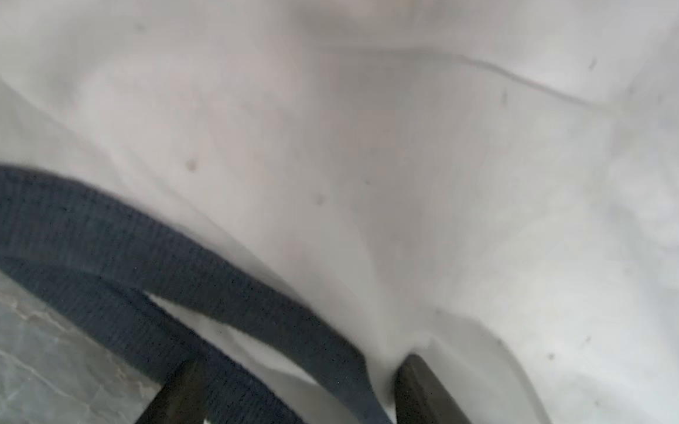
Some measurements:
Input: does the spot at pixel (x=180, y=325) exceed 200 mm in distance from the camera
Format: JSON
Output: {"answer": false}
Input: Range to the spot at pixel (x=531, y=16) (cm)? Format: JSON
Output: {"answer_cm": 9.9}
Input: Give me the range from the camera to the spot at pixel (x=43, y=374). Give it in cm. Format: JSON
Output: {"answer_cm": 9.4}
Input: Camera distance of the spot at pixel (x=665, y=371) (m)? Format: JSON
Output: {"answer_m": 0.138}
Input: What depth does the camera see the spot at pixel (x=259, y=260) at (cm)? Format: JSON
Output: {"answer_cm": 9.9}
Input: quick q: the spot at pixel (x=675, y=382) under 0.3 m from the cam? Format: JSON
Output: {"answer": true}
